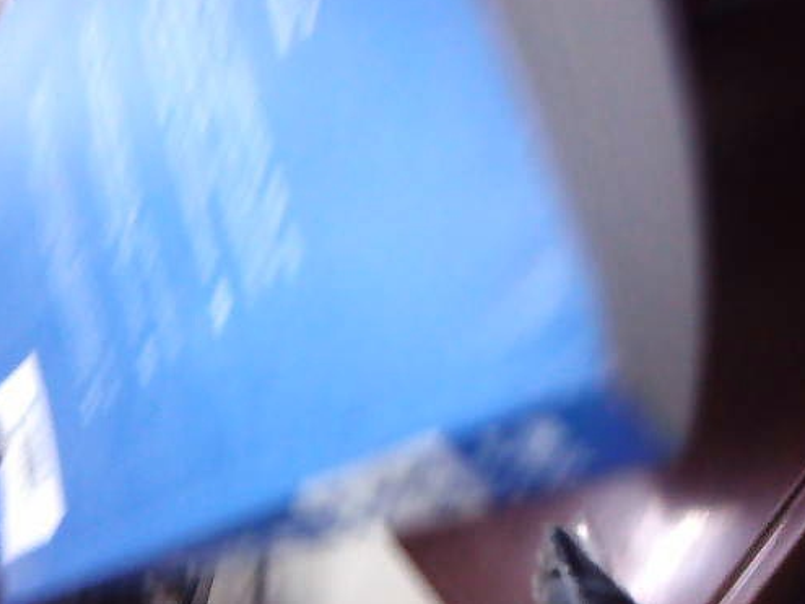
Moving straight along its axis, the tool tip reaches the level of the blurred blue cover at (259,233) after 76 millimetres.
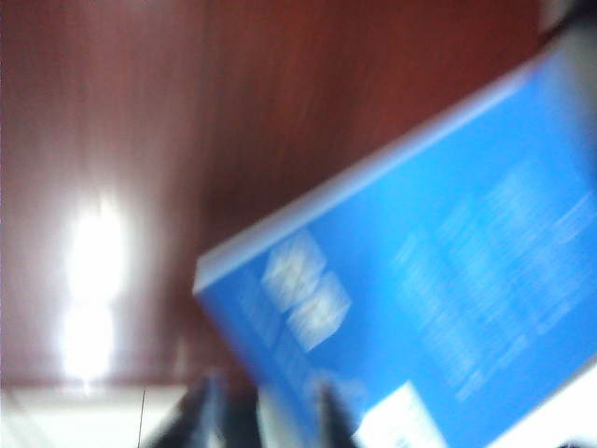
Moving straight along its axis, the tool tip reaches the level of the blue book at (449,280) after 120 millimetres.
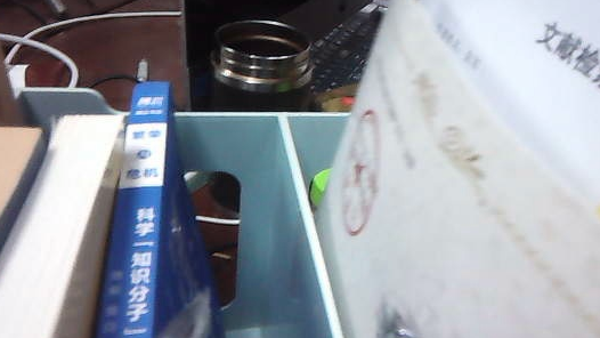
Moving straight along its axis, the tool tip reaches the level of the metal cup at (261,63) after 291 millimetres.
